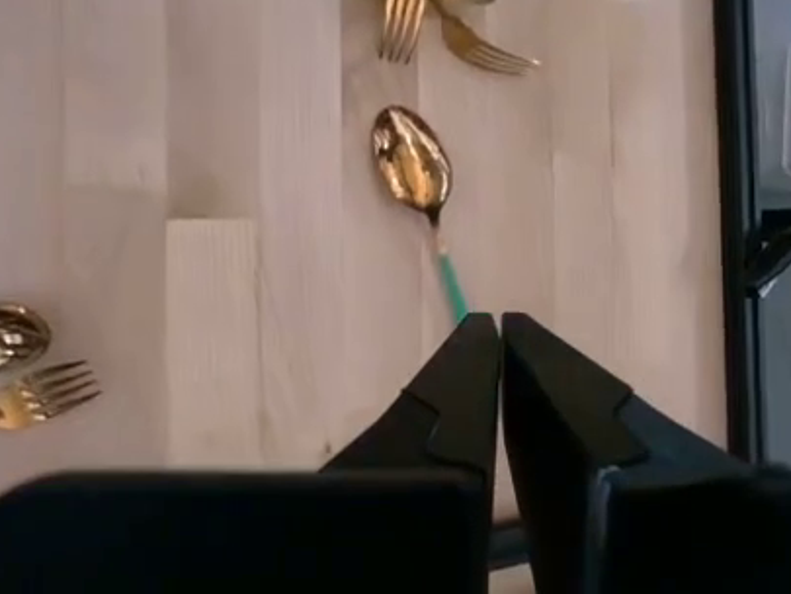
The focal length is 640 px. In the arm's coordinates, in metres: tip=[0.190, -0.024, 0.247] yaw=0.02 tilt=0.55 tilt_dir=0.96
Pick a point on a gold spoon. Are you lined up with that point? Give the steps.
Gold spoon: pixel (411, 163)
Where the gripper would land: (298, 305)
Gap right in the image: about 0.063 m
Gap up in the image: about 0.083 m
Image right, in the arm's axes = (cos(yaw), sin(yaw)) = (cos(0.02), sin(0.02)) = (1.000, 0.020)
Image up, in the arm's axes = (-sin(yaw), cos(yaw)) = (-0.020, 1.000)
Move = gap right * image right + gap up * image up = 0.063 * (1.000, 0.020) + 0.083 * (-0.020, 1.000) = (0.061, 0.084) m
Goal = tip + move = (0.190, -0.024) + (0.061, 0.084) = (0.251, 0.060) m
Length of the move = sqrt(0.061^2 + 0.084^2) = 0.104 m
Lined up (within 0.02 m)? 0.104 >= 0.02, so no
